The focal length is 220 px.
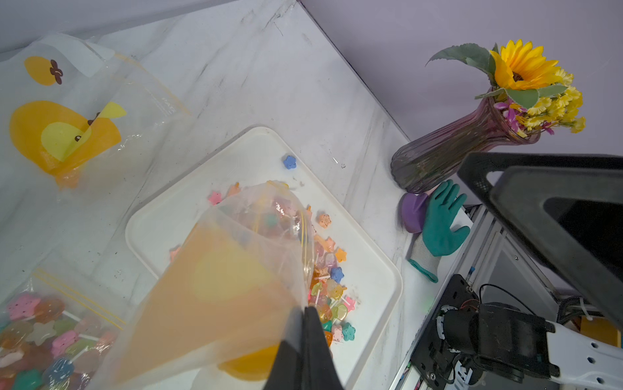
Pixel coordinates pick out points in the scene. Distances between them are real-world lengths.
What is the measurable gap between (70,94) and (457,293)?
2.259ft

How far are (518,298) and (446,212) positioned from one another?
26.1 cm

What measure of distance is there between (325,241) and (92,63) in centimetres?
40.4

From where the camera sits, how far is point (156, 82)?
0.358 m

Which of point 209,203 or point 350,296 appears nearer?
point 209,203

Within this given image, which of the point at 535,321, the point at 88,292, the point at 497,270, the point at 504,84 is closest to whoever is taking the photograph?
the point at 88,292

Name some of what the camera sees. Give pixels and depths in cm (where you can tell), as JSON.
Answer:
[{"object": "ziploc bag", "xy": [234, 273]}, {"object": "flower vase", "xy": [451, 152], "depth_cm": 39.3}, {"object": "empty bag", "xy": [62, 129], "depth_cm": 26.0}]

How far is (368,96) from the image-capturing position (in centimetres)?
54.0

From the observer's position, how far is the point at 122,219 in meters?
0.293

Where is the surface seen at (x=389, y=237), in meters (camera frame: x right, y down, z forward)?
(0.155, 0.079, 0.445)

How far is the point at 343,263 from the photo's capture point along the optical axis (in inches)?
15.29

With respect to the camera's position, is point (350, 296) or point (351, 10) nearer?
point (350, 296)

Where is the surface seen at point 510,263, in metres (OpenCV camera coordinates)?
(0.475, 0.154, 0.543)

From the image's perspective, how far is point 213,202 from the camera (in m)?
0.335

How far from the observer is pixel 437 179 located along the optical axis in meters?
0.443

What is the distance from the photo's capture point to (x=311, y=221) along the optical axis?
38.9 centimetres

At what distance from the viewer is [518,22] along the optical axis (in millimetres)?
376

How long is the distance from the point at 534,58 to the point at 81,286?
0.609 meters
